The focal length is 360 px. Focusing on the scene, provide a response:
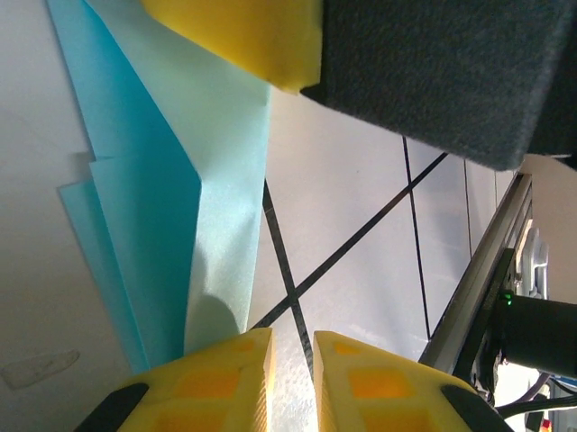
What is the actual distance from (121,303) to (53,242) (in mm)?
18

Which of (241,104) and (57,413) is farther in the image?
(241,104)

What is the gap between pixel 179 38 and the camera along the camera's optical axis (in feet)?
0.254

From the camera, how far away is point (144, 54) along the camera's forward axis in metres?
0.072

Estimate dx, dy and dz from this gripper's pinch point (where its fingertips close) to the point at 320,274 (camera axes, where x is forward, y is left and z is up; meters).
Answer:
(0.032, -0.010, 0.014)

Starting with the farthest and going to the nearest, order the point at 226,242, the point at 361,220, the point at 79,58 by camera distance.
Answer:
the point at 361,220 > the point at 226,242 > the point at 79,58

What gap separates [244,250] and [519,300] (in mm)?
323

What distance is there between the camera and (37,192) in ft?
0.197

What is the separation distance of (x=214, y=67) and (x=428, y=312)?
0.190 meters

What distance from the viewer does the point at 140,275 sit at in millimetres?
75

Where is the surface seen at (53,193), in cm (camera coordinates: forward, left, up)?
(6.2, 4.1, 0.4)

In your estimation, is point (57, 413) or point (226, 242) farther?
point (226, 242)

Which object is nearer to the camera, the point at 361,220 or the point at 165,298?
the point at 165,298

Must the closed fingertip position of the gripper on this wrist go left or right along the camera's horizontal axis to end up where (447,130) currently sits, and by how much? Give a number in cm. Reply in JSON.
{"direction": "right", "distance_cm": 2.2}

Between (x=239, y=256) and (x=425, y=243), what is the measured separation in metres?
0.142

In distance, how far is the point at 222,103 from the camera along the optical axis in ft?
0.291

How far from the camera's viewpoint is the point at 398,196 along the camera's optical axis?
0.564 feet

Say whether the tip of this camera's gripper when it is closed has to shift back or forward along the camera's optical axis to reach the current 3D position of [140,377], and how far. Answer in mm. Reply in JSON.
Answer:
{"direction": "back", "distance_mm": 27}

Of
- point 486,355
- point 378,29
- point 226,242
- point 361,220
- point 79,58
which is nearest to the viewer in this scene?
point 378,29

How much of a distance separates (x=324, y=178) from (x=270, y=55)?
78mm

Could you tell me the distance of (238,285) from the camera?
95 mm

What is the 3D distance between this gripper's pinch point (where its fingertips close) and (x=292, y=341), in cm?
2.2

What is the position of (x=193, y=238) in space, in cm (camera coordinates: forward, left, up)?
(8.5, 2.2, -0.5)

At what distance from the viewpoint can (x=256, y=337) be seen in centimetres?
8.4

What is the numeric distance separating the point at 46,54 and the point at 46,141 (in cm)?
1.5

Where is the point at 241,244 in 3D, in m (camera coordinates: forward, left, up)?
(0.096, 0.012, -0.007)

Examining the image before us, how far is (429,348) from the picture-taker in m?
0.218
